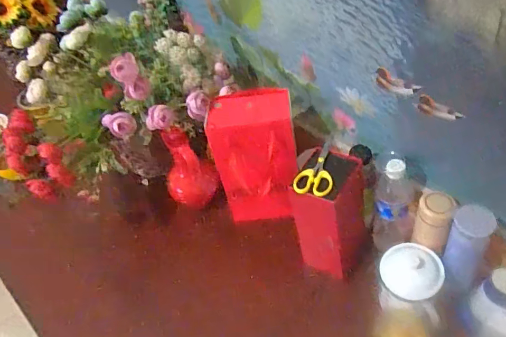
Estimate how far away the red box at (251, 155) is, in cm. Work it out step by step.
Edge pixels: (251, 89), (251, 221)
Physical size across the view ~ 26.4 cm
Size in pixels = 221 - 89 = 132 px
Focal length ~ 420 px
Depth = focal length * physical size / size in pixels = 420 * 26.4 / 132 = 84.0 cm
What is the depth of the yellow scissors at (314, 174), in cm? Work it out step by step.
Edge pixels: (320, 149), (320, 197)
Physical size across the view ~ 8.0 cm
Size in pixels = 197 - 149 = 48 px
Depth = focal length * physical size / size in pixels = 420 * 8.0 / 48 = 70.0 cm
